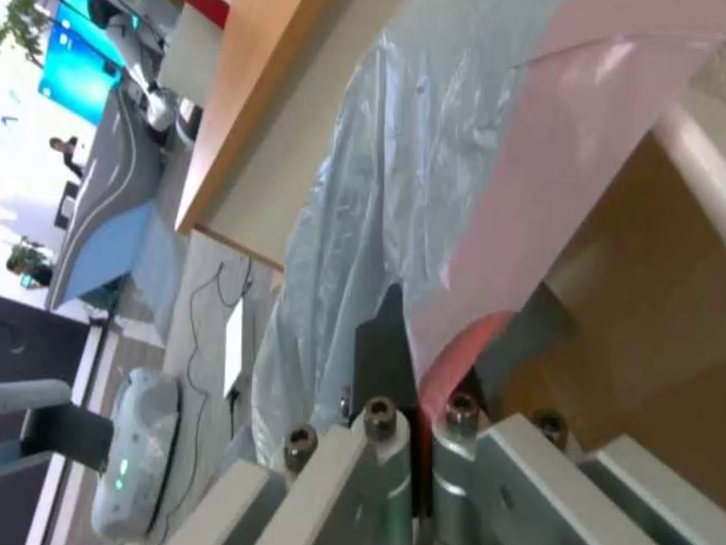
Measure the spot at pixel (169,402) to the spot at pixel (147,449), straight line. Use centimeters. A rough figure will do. 16
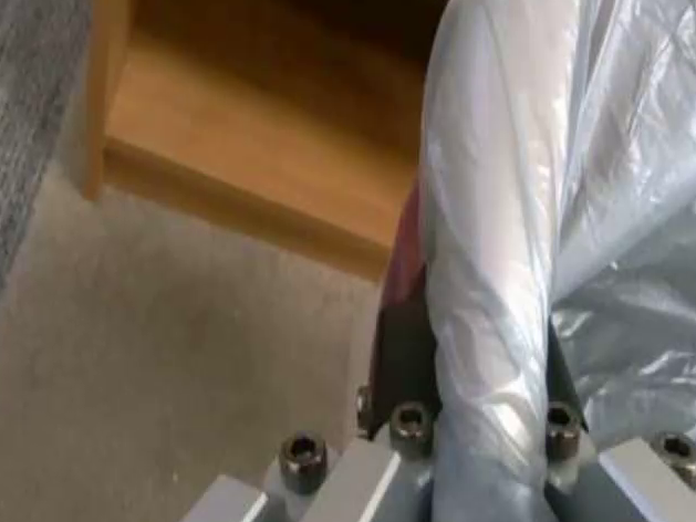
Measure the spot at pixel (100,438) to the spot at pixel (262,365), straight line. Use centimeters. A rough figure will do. 13
